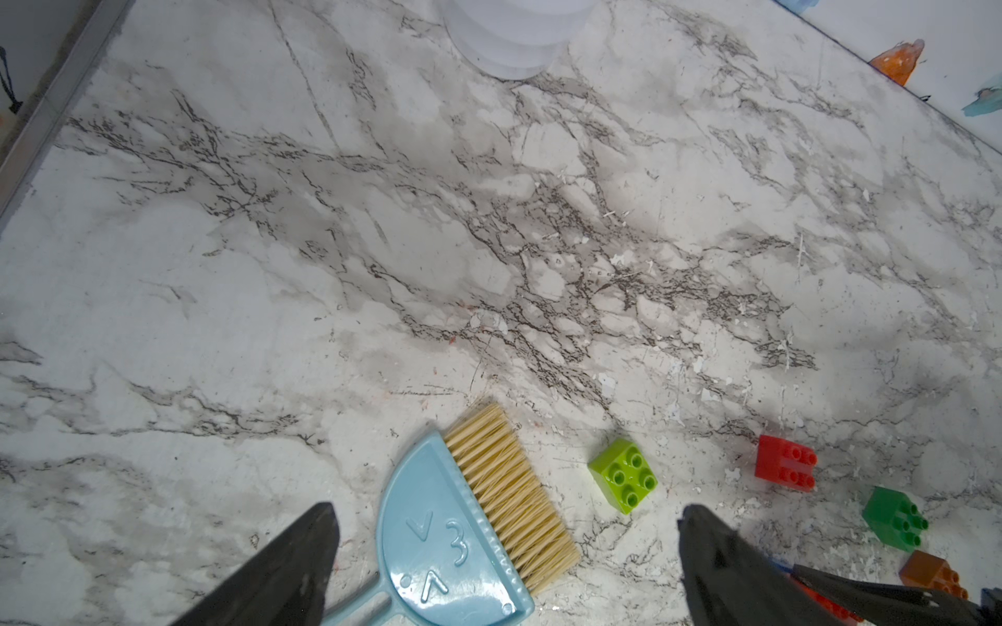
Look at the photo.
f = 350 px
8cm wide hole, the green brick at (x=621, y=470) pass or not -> yes
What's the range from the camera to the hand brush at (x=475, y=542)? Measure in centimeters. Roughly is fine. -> 22cm
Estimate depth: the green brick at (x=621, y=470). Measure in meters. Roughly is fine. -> 0.23m
